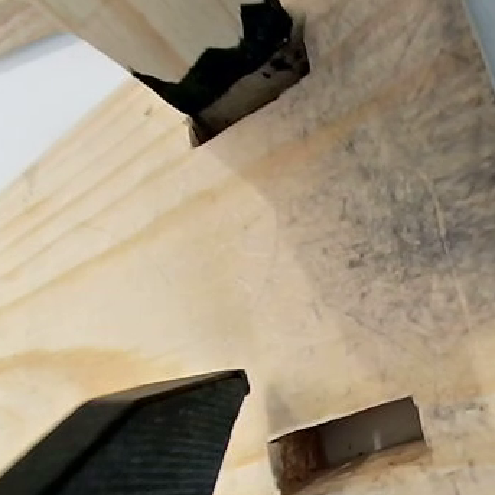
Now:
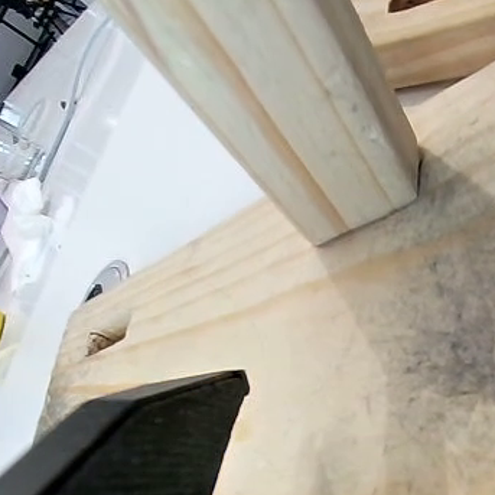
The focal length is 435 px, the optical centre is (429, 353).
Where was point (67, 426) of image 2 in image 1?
on the gripper
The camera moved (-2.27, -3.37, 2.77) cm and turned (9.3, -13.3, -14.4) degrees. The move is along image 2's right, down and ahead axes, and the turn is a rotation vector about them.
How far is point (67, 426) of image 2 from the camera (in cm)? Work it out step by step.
In image 1: it moves with the camera, so can't triangulate
Estimated depth ≈ 6.3 cm
